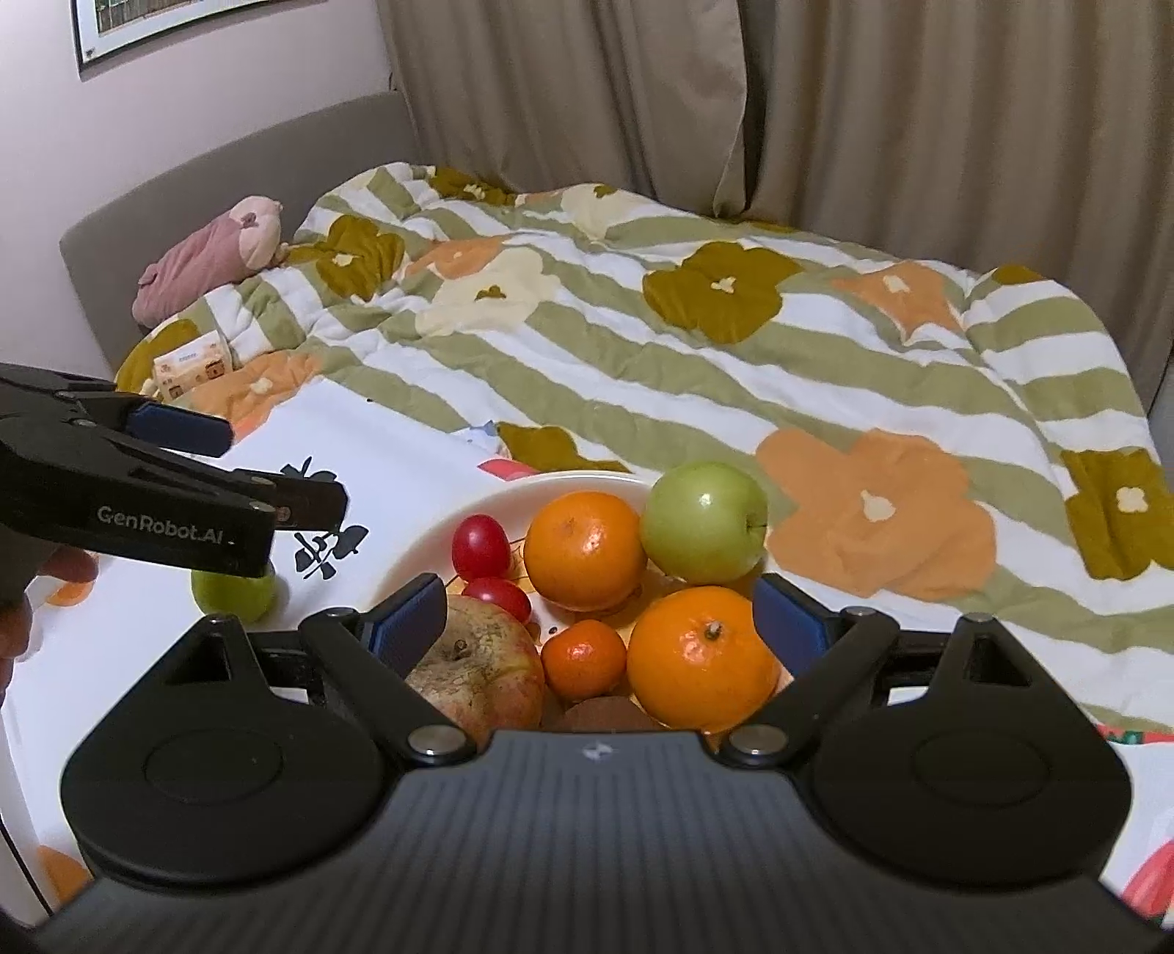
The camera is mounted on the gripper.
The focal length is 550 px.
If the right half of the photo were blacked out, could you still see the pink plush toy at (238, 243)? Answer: Yes
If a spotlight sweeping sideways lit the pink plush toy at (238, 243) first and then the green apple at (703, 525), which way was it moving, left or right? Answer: Right
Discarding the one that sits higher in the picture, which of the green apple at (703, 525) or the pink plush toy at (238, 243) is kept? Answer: The green apple
